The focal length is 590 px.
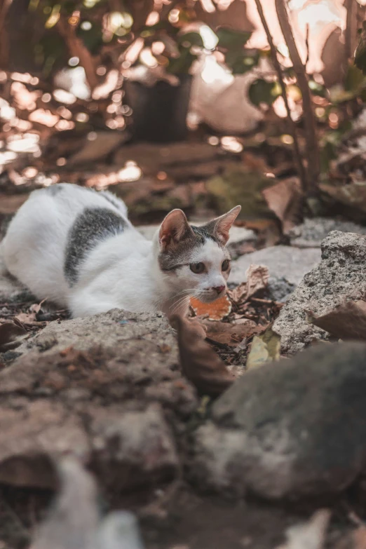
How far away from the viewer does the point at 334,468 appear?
1500mm

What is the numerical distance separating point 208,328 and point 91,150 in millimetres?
4173

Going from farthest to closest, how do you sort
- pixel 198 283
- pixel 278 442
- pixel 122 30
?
pixel 122 30 > pixel 198 283 > pixel 278 442

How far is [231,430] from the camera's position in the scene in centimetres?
165

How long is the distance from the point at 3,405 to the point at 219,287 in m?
1.34

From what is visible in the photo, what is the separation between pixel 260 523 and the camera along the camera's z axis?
148cm

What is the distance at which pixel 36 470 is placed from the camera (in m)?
1.53

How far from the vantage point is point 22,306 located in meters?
3.47

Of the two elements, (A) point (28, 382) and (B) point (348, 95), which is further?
(B) point (348, 95)

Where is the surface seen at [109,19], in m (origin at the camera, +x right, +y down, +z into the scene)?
(-0.82, -2.85, 6.61)

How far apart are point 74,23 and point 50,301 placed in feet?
14.1

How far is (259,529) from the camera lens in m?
1.46

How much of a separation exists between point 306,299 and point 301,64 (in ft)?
6.70

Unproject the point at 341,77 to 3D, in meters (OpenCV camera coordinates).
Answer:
(1.51, -1.88, 5.65)

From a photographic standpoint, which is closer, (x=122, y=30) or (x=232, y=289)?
(x=232, y=289)

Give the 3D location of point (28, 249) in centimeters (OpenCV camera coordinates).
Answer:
(-93, -15, 356)

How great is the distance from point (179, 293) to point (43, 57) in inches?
202

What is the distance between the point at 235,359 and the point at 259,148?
470cm

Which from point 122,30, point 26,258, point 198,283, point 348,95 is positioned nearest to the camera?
point 198,283

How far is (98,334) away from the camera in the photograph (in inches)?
87.0

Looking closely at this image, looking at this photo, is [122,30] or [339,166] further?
[122,30]

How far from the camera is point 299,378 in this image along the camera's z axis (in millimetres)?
1646

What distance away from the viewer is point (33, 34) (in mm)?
7195
